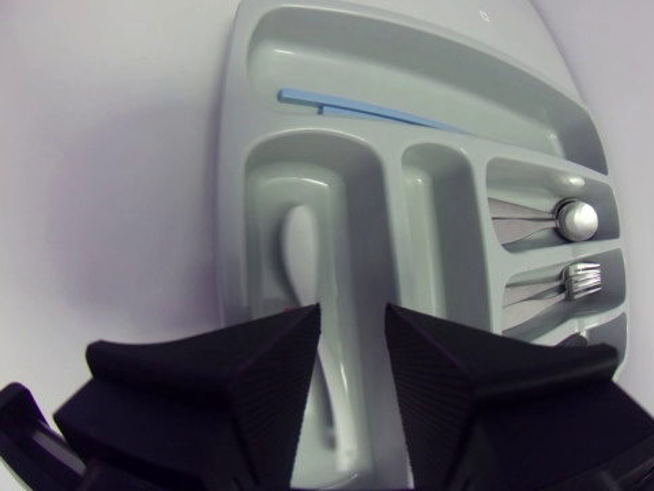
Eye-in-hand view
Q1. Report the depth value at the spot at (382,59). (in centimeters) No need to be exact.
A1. About 17 cm.

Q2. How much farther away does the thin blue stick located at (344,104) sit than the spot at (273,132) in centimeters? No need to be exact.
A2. About 5 cm.

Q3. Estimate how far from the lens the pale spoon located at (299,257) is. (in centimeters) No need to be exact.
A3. About 14 cm.

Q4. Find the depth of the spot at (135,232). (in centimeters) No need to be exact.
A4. About 12 cm.

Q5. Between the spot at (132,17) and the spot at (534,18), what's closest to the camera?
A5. The spot at (132,17).

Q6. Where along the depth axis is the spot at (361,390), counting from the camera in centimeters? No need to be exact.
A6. About 14 cm.

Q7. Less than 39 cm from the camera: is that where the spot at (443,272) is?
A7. Yes.

